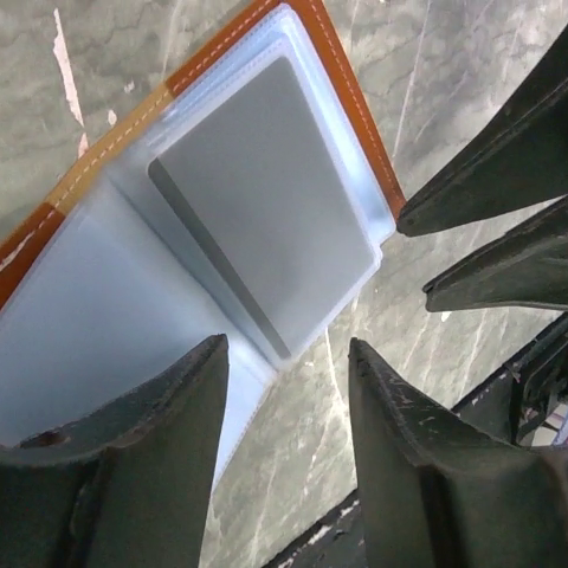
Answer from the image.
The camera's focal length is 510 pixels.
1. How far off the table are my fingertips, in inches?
About 1.3 inches.
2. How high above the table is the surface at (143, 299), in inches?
About 0.6 inches.
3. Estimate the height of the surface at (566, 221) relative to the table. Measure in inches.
About 3.4 inches.
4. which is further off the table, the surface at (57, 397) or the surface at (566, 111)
The surface at (566, 111).
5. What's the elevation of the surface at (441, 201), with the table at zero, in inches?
About 1.6 inches.
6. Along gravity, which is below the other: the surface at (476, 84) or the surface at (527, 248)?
The surface at (476, 84).
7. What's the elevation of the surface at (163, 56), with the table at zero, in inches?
About 0.0 inches.
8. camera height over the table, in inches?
About 5.2 inches.
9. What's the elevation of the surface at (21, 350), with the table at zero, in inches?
About 0.6 inches.
